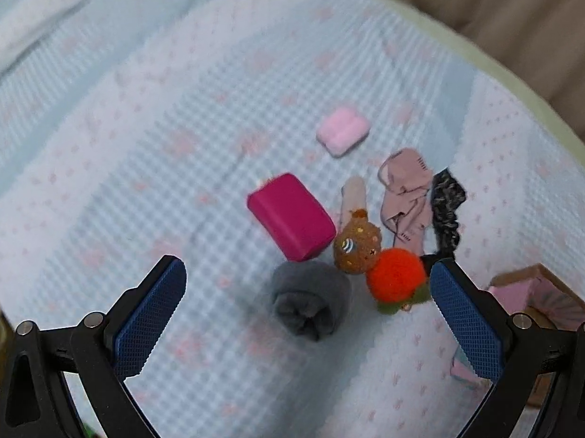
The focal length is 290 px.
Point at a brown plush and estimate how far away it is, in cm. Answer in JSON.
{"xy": [356, 249], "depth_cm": 31.9}
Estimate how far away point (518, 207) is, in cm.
41.0
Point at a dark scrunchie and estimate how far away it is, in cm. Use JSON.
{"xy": [446, 207], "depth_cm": 38.5}
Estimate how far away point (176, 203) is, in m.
0.339
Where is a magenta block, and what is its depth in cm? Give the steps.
Position in the image: (293, 216)
Endpoints: (269, 235), (316, 199)
Span in the image = √((316 − 269)² + (235 − 199)²) = 59 px
Physical span ≈ 6.6 cm
Depth = focal length × physical span / span in the image = 290 × 6.6 / 59 = 32.4 cm
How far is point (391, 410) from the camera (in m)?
0.255
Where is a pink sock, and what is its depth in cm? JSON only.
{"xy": [406, 197], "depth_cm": 38.0}
